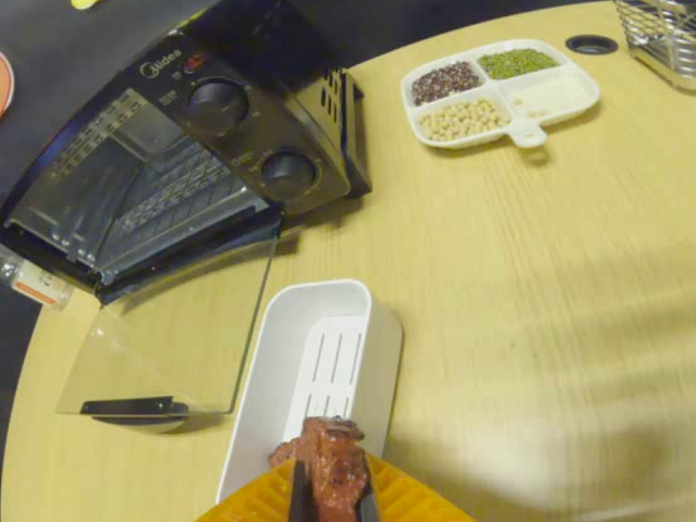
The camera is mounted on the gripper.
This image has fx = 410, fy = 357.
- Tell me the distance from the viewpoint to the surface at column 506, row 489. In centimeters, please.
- That's 14.2 centimeters.
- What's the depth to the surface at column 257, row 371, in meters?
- Looks like 0.210 meters.
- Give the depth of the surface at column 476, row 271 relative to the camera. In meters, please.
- It's about 0.227 meters away.
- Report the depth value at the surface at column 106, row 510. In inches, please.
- Maybe 10.0 inches.
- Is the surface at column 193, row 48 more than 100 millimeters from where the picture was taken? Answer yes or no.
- Yes
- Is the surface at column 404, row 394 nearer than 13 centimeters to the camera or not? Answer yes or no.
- No
